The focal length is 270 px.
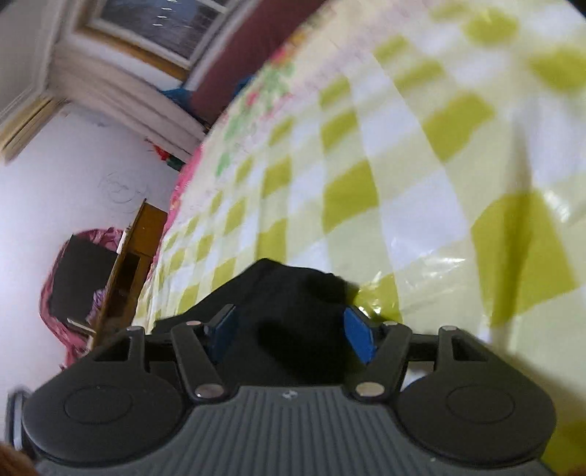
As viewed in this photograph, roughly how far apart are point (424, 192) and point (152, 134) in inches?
100.90

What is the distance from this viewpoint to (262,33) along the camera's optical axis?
149.8 cm

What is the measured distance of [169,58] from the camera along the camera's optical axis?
72.96 inches

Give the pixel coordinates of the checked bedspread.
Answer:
[458,121]

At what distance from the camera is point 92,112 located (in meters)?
1.945

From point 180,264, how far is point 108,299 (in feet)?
3.631

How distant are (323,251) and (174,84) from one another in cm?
247.9

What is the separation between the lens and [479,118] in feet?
0.445

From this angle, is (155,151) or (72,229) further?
(155,151)

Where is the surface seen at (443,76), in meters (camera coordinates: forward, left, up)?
(0.184, -0.141, 0.155)

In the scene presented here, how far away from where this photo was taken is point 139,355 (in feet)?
0.209

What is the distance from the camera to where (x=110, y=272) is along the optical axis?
1540 millimetres

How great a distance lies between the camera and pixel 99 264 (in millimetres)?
1527

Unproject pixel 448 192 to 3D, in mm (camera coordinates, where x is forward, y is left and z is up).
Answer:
(143, -96, 32)

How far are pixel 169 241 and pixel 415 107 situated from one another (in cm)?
69.4

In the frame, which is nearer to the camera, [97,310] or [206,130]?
[97,310]

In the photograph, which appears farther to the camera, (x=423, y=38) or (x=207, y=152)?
(x=207, y=152)

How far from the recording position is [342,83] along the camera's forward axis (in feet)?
1.118
